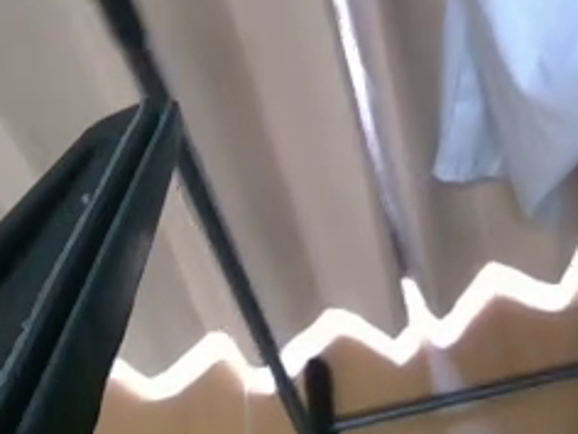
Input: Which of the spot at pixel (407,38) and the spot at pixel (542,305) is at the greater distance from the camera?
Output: The spot at pixel (542,305).
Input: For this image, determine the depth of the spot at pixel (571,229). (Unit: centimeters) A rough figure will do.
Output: 119 centimetres.
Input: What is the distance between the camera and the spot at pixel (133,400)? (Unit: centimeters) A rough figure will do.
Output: 135 centimetres.
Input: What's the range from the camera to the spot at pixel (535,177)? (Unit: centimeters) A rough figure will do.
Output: 79 centimetres.
